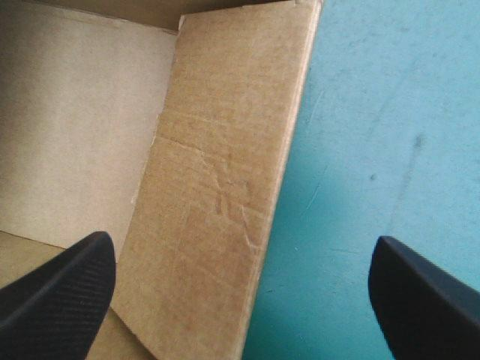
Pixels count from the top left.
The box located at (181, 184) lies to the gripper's left.
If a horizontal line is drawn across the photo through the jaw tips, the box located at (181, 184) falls above it.
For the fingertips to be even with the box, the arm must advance 2.9 inches.
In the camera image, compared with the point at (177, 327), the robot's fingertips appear higher.
